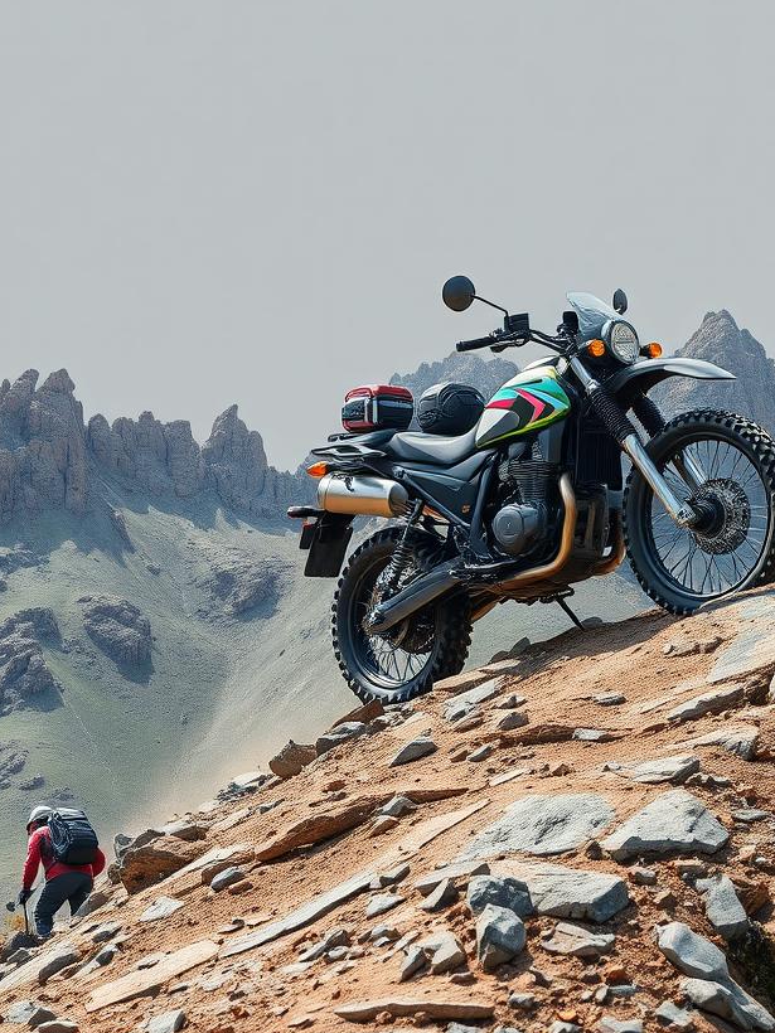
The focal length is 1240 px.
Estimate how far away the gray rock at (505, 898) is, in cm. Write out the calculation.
Edges: (466, 893), (531, 898)
Physical size ≈ 28.8 cm
Size in the image = sqrt((531 - 466)^2 + (898 - 893)^2) = 65 px
Distance from the camera = focal length * physical size / size in the image = 1240 * 28.8 / 65 = 549.4 cm
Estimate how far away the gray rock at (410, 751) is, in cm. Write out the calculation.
Edges: (389, 762), (434, 741)
Physical size ≈ 36.9 cm
Size in the image = sqrt((434 - 389)^2 + (762 - 741)^2) = 50 px
Distance from the camera = focal length * physical size / size in the image = 1240 * 36.9 / 50 = 915.1 cm
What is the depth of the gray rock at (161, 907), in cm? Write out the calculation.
Edges: (140, 921), (176, 898)
Physical size ≈ 27.6 cm
Size in the image = sqrt((176 - 140)^2 + (921 - 898)^2) = 43 px
Distance from the camera = focal length * physical size / size in the image = 1240 * 27.6 / 43 = 795.9 cm
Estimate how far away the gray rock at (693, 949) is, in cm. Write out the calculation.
Edges: (657, 930), (728, 979)
Physical size ≈ 36.0 cm
Size in the image = sqrt((728 - 657)^2 + (979 - 930)^2) = 86 px
Distance from the camera = focal length * physical size / size in the image = 1240 * 36.0 / 86 = 519.1 cm
